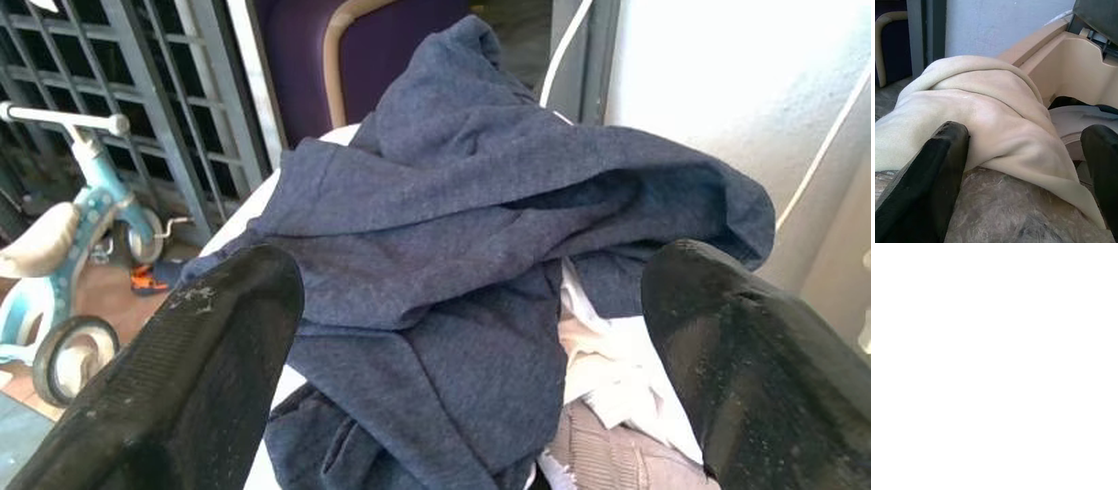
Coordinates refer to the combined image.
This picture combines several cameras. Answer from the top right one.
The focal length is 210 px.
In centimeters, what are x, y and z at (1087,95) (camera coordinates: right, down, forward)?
(14.8, -4.2, 32.2)

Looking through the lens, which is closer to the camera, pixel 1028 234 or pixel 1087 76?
pixel 1028 234

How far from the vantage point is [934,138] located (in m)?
0.08

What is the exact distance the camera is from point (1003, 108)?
4.51 inches

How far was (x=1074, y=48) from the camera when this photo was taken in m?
0.29

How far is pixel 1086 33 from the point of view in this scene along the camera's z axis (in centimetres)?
29.4

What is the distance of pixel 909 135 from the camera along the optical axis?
0.09 meters

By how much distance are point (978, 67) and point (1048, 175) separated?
0.08 m

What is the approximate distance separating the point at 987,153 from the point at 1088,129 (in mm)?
50

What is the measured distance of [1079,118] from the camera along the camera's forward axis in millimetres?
343

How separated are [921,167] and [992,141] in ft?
0.13

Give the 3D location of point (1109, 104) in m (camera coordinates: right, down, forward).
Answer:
(0.184, -0.028, 0.319)

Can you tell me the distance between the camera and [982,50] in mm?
583

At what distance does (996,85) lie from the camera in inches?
4.96

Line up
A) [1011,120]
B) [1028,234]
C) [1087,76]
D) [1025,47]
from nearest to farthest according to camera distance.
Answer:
[1028,234]
[1011,120]
[1025,47]
[1087,76]

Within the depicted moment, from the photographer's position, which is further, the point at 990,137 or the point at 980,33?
the point at 980,33
